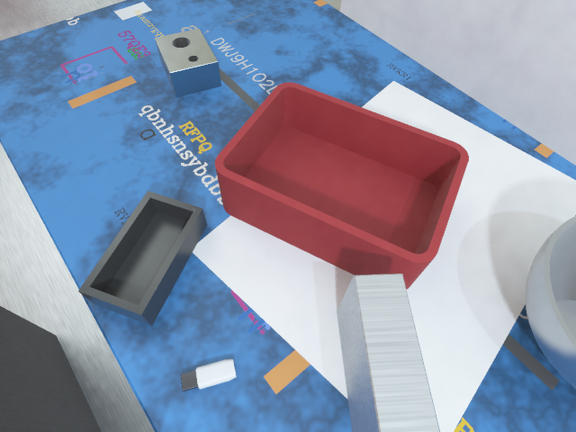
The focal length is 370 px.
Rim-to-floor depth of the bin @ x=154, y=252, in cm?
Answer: 2.4 cm
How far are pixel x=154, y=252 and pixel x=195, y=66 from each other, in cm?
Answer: 23.5 cm
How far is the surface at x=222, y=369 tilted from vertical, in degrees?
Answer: 89°
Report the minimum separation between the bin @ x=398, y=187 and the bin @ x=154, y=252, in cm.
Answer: 2.3 cm
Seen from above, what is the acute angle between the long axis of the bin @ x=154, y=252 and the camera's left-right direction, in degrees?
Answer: 71°
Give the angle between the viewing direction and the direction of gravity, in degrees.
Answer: 33°
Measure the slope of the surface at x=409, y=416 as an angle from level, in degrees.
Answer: 0°
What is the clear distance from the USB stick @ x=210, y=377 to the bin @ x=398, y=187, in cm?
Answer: 11.5 cm
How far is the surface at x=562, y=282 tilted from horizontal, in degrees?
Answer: 48°
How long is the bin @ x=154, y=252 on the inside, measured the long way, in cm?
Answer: 9.3 cm
